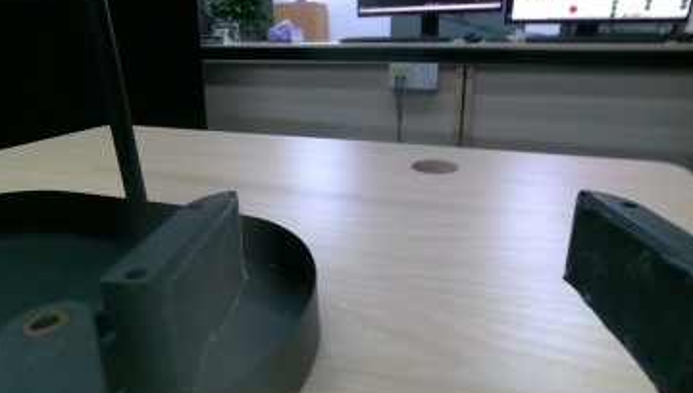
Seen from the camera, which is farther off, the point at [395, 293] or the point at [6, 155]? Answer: I think the point at [6, 155].
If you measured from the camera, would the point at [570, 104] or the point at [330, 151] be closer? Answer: Pretty sure it's the point at [330, 151].
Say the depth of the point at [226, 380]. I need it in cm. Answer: About 17.5 cm from the camera.
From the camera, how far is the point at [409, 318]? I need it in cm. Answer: 21.1 cm.
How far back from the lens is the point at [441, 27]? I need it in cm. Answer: I'd estimate 172.5 cm.
